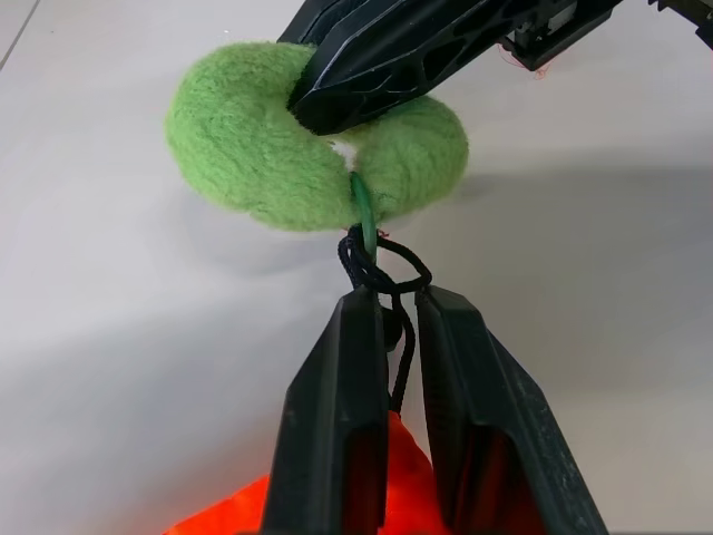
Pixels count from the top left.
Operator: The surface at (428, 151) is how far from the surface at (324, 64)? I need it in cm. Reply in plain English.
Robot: The actual distance between the surface at (324, 64) and the surface at (428, 151) is close to 3.1 centimetres.
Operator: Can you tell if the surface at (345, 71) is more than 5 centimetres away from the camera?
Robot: Yes.
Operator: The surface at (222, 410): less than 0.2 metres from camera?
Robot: Yes.
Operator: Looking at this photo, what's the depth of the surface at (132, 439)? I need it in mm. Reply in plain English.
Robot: In camera coordinates, the surface at (132, 439) has a depth of 107 millimetres.
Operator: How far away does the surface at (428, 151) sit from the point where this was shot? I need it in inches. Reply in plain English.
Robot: Measured from the camera, the surface at (428, 151) is 4.1 inches away.
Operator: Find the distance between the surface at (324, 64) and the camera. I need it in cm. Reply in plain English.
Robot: Measured from the camera, the surface at (324, 64) is 10.0 centimetres away.
